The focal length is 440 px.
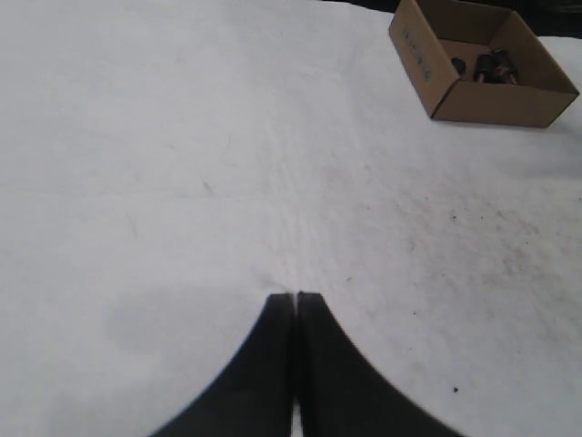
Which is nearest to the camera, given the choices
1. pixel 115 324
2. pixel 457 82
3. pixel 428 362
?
pixel 115 324

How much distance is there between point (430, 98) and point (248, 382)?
435 millimetres

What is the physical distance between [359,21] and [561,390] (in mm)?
425

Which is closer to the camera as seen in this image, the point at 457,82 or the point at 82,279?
the point at 82,279

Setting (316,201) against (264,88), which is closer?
(316,201)

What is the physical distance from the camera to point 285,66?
45.0 centimetres

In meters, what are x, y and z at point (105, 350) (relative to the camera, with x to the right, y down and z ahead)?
(-0.102, 0.084, 0.254)

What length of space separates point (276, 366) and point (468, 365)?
0.889ft

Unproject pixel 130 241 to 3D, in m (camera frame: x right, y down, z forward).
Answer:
(-0.103, 0.026, 0.297)

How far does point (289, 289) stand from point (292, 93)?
0.671ft

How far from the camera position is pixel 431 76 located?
45.7 cm

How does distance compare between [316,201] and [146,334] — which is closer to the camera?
[146,334]

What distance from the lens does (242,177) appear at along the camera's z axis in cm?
35.2

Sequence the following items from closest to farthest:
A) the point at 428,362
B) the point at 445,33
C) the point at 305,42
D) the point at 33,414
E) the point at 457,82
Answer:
1. the point at 33,414
2. the point at 428,362
3. the point at 457,82
4. the point at 305,42
5. the point at 445,33

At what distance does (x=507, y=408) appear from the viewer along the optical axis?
0.294 m

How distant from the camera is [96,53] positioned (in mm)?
394

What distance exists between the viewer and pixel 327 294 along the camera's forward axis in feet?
1.018

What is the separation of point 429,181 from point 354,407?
1.179 feet

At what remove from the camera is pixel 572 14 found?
28.41 inches

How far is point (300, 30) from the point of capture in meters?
0.494

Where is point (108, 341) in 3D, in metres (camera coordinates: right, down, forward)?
(-0.101, 0.080, 0.258)

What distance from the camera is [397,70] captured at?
0.495 meters

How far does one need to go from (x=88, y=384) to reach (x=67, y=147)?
172 millimetres
